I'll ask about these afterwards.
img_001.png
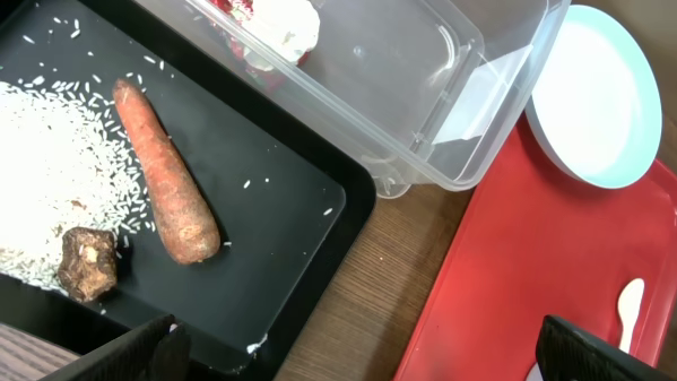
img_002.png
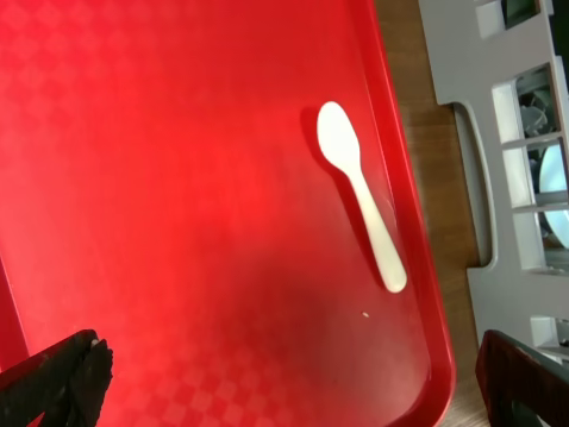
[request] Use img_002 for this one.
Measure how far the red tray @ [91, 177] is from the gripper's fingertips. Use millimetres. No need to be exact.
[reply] 193
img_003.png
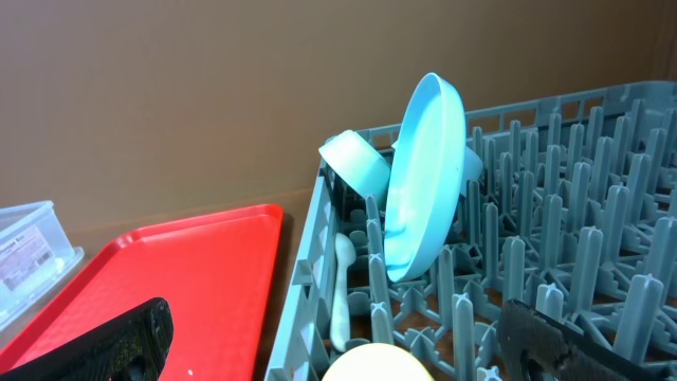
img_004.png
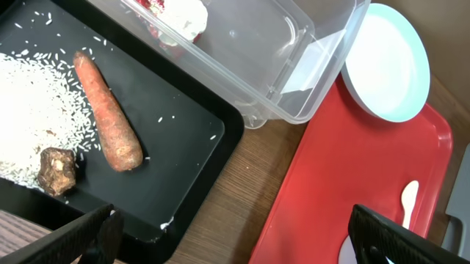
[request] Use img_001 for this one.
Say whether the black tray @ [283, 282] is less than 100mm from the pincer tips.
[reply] no
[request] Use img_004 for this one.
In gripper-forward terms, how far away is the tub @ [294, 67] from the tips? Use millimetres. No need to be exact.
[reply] 253
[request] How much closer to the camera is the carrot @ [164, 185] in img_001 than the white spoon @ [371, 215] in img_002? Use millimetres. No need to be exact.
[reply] 73
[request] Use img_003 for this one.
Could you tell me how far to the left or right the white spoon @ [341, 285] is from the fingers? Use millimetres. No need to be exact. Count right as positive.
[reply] +4
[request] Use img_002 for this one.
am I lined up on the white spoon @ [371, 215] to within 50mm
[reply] no
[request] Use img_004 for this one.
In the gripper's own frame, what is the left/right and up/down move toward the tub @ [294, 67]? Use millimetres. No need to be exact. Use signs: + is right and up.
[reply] [+78, +11]
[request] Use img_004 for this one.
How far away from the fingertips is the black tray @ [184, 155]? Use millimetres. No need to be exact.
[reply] 196
